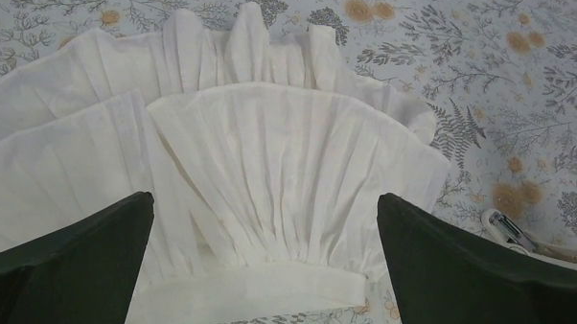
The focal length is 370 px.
Q1. Would the gripper still be short of the big white pleated cloth near (266, 153) after advancing 30 cm in the direction it points? Reply YES or NO.
A1. NO

